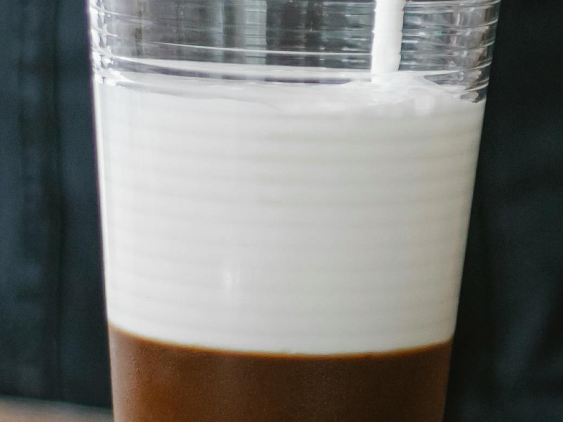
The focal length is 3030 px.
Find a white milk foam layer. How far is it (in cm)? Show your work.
Location: (285, 212)
Endpoints: (103, 205), (468, 215)
Size in pixels = √((468 − 103)² + (215 − 205)²) = 365 px
Physical size ≈ 7.3 cm
Depth = focal length × physical size ÷ size in pixels = 3030 × 7.3 ÷ 365 = 60.6 cm
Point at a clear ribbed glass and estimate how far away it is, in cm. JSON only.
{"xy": [280, 293], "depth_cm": 60.3}
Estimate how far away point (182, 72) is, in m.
0.608
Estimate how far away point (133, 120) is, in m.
0.611
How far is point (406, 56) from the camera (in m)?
0.612
